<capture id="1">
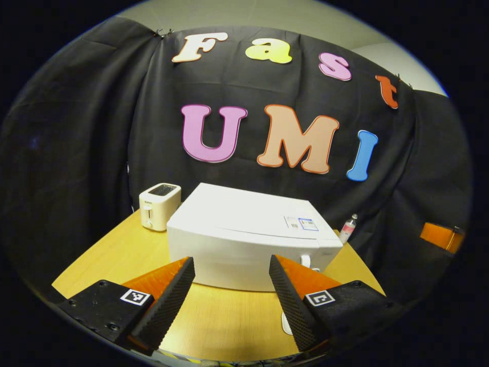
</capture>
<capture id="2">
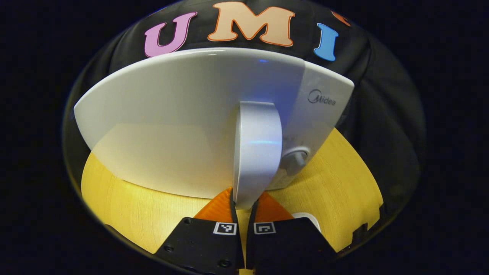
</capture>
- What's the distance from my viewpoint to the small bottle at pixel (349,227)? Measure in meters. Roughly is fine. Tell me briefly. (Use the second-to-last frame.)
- About 0.62 m from the camera.
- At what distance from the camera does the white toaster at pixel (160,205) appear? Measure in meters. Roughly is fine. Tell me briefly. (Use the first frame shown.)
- About 0.53 m from the camera.
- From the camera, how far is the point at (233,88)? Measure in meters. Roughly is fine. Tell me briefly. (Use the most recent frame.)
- Looks like 0.07 m.
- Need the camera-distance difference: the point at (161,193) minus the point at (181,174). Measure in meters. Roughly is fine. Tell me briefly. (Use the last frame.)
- by 0.06 m
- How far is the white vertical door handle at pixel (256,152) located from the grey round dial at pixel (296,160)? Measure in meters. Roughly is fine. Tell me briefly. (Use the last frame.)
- Somewhere around 0.08 m.
